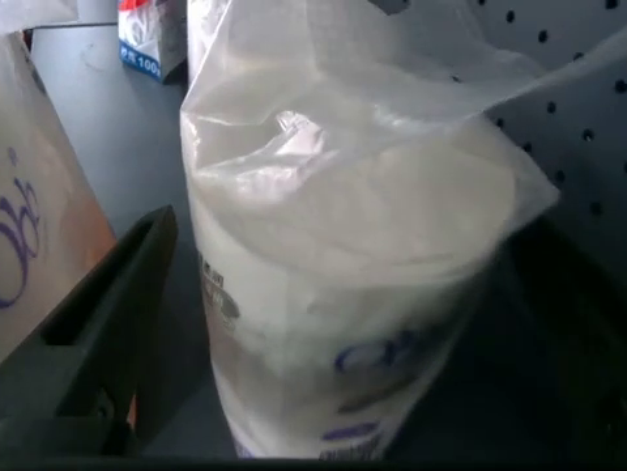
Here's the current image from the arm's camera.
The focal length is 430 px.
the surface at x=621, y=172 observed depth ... 8 inches
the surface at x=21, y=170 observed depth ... 5 inches
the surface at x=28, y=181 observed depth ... 5 inches
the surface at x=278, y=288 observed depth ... 3 inches
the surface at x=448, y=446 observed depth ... 8 inches
